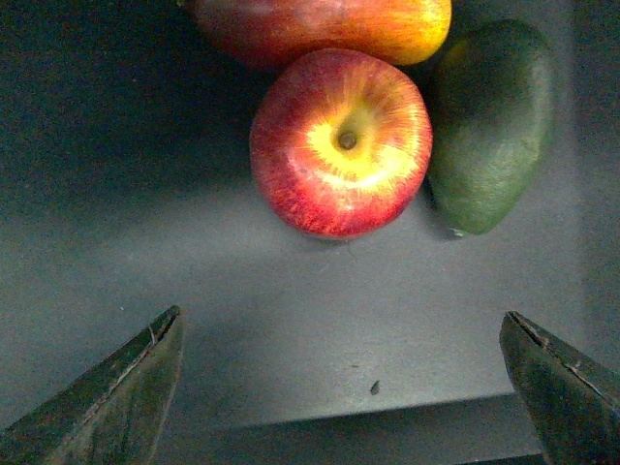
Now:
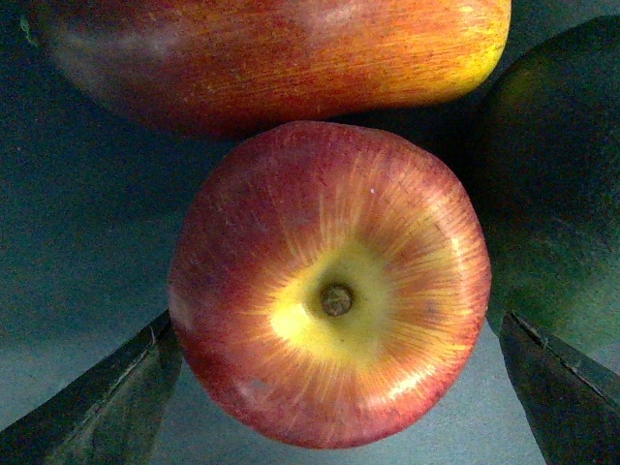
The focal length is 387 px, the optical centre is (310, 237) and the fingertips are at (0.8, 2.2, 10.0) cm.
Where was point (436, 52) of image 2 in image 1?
[408, 24]
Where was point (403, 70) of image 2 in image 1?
[391, 32]
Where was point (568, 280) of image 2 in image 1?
[476, 152]
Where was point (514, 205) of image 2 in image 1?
[451, 116]
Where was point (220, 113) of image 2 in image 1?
[290, 46]
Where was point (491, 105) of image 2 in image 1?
[439, 67]
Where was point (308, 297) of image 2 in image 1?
[332, 136]
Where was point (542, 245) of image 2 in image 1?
[464, 133]
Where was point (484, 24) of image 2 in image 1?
[434, 12]
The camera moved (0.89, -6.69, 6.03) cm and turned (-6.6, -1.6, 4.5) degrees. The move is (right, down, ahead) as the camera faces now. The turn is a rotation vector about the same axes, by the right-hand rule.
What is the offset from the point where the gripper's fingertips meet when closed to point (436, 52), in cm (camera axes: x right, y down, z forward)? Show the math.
In image 1: (408, 24)
Lens distortion: small
Corrected for the turn = (408, 24) rotated by (6.6, 1.6, -4.5) degrees = (407, -49)
Parallax in y = -49 - 52 = -101 px
Pixels from centre = -49 - 237 = -286 px
Depth = (focal length * move down - pixels from centre * move ahead) / parallax = (387 * (-6.69) - (-286) * 6.03) / (-101) = (-2589.03 - (-1724.58)) / (-101) = -864.45 / (-101) = 8.6 cm
Right of the camera = (x - centre x) * depth / focal length = (436 - 310) * 8.6 / 387 = 2.8 cm
Down from the camera = (y - centre y) * depth / focal length = (52 - 237) * 8.6 / 387 = -4.1 cm
From the fingertips = (right, down, depth) - fingertips = (2.8, -4.1, 8.6) - (0.8, 2.2, 10.0) = (2.0, -6.3, -1.4) cm
Is that point where the fingertips would close? no
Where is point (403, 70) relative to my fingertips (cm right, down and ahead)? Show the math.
In image 1: (391, 32)
Lens distortion: small
Corrected for the turn = (391, 32) rotated by (6.6, 1.6, -4.5) degrees = (389, -37)
Parallax in y = -37 - 70 = -107 px
Pixels from centre = -37 - 237 = -274 px
Depth = (focal length * move down - pixels from centre * move ahead) / parallax = (387 * (-6.69) - (-274) * 6.03) / (-107) = (-2589.03 - (-1652.22)) / (-107) = -936.81 / (-107) = 8.8 cm
Right of the camera = (x - centre x) * depth / focal length = (403 - 310) * 8.8 / 387 = 2.1 cm
Down from the camera = (y - centre y) * depth / focal length = (70 - 237) * 8.8 / 387 = -3.8 cm
From the fingertips = (right, down, depth) - fingertips = (2.1, -3.8, 8.8) - (0.8, 2.2, 10.0) = (1.3, -6.0, -1.2) cm
Is that point where the fingertips would close? no
